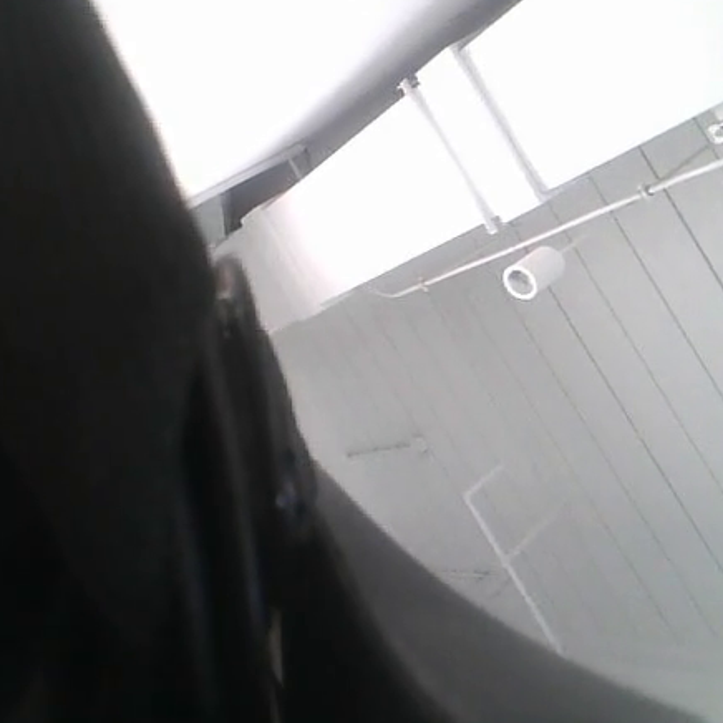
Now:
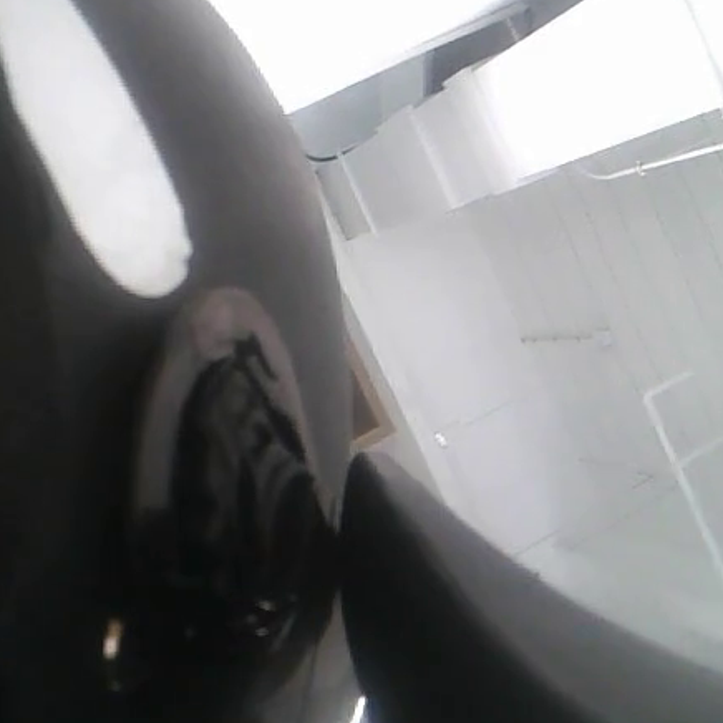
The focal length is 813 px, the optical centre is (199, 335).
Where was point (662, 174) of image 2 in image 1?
[443, 289]
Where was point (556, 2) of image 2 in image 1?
[328, 144]
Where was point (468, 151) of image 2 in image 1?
[272, 281]
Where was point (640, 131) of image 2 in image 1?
[419, 252]
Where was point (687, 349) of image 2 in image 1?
[493, 445]
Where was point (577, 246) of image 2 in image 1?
[382, 360]
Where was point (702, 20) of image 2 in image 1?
[454, 151]
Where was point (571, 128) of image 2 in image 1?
[359, 253]
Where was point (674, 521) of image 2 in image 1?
[513, 615]
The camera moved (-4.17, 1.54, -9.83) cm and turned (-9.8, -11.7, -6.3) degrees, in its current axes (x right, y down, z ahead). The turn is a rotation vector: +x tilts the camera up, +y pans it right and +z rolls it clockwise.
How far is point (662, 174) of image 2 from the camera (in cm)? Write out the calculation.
In image 1: (443, 289)
Lens distortion: small
With the camera's turn undone = (443, 289) rotated by (9.8, 11.7, 6.3) degrees = (659, 176)
Shift in x = 659 - 662 = -3 px, too small to triangulate
Depth: about 374.5 cm
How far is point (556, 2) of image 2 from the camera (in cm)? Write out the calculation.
In image 1: (328, 144)
Lens distortion: small
With the camera's turn undone = (328, 144) rotated by (9.8, 11.7, 6.3) degrees = (551, 0)
Shift in x = 551 - 556 = -5 px, too small to triangulate
Depth: about 323.7 cm
